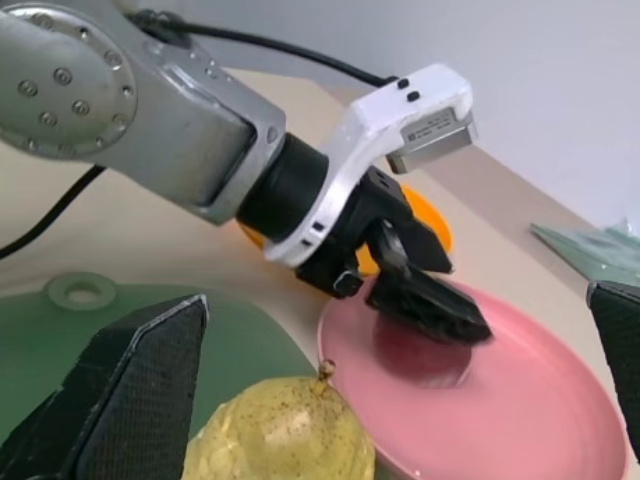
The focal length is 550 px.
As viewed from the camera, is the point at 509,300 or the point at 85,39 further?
the point at 509,300

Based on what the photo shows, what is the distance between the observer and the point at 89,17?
7.78 inches

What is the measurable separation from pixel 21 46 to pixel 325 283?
172mm

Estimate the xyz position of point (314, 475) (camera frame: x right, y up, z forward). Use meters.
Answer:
(-0.002, -0.075, 0.172)

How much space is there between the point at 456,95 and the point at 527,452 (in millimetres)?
199

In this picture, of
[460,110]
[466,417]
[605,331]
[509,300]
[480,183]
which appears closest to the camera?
[605,331]

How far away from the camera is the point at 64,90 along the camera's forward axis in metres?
0.197

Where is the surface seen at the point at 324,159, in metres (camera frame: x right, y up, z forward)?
(0.002, 0.037, 0.262)

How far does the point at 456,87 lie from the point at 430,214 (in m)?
0.259

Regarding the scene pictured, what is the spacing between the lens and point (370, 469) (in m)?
0.190

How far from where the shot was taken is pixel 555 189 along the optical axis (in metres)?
0.726

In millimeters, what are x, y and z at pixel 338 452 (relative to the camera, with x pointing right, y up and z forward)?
(6, -70, 178)

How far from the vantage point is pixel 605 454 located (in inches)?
11.72

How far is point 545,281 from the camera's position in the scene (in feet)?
1.675

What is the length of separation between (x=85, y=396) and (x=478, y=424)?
28.5 centimetres

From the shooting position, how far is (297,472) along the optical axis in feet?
0.563

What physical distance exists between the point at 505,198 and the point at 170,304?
0.636 m

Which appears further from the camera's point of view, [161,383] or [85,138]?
[85,138]

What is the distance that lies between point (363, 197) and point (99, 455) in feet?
0.725

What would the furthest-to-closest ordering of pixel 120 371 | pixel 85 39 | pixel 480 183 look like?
pixel 480 183 → pixel 85 39 → pixel 120 371

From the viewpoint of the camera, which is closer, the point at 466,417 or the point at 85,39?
the point at 85,39

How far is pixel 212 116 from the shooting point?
221 millimetres

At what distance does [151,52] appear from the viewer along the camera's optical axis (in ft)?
0.690
